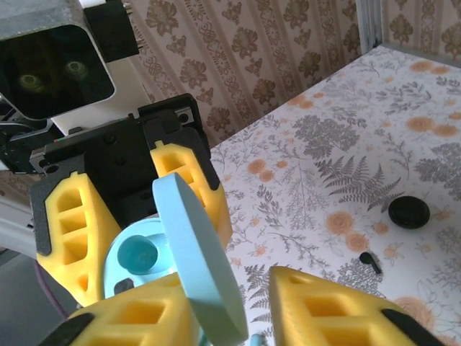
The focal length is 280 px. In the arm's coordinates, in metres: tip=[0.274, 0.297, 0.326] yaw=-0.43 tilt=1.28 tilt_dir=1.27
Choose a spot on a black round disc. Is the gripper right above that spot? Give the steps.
Black round disc: at (408, 212)
Where the gripper would land: (236, 280)
Offset right in the image: about 0.141 m
Offset up in the image: about 0.194 m
Image right, in the arm's axes = (cos(yaw), sin(yaw)) = (cos(-0.43), sin(-0.43)) = (0.909, -0.417)
Image up, in the arm's axes = (-sin(yaw), cos(yaw)) = (0.417, 0.909)
Move = offset right * image right + offset up * image up = 0.141 * (0.909, -0.417) + 0.194 * (0.417, 0.909) = (0.209, 0.118) m
Target = tip + move = (0.274, 0.297) + (0.209, 0.118) = (0.483, 0.415) m
Length of the move = sqrt(0.209^2 + 0.118^2) = 0.240 m
Lined up (within 0.02 m)? 0.240 >= 0.02, so no
